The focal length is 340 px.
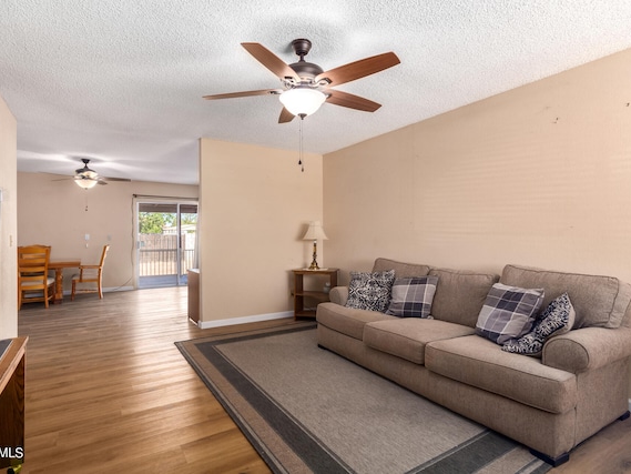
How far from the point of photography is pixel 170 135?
13.7 feet

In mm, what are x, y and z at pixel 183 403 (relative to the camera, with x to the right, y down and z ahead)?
(-926, 1163, 2367)

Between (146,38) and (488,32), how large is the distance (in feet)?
6.87

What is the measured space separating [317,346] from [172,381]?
1444 millimetres

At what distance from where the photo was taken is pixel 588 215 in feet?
8.38

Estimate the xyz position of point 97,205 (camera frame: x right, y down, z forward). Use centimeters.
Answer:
(-451, -64, 690)

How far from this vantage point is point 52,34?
2.03 metres

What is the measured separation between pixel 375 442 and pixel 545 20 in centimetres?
259

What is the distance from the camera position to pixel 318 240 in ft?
16.9

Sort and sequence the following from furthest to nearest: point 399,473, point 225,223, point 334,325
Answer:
point 225,223, point 334,325, point 399,473

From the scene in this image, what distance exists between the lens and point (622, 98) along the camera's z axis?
2413mm

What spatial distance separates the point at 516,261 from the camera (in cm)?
295

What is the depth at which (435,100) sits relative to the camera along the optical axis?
318cm

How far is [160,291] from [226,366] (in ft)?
15.3

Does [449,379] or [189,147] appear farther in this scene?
[189,147]

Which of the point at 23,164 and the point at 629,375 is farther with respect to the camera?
the point at 23,164

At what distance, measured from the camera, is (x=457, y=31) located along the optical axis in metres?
2.12

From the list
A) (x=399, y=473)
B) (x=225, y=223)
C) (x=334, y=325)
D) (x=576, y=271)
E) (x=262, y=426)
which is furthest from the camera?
(x=225, y=223)

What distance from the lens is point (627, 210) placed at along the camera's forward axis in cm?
239

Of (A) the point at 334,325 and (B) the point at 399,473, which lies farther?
(A) the point at 334,325

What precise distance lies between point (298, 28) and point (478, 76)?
5.00ft

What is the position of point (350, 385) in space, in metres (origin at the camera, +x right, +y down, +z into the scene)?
(0.27, 1.14, 2.67)

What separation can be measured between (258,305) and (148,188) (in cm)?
449
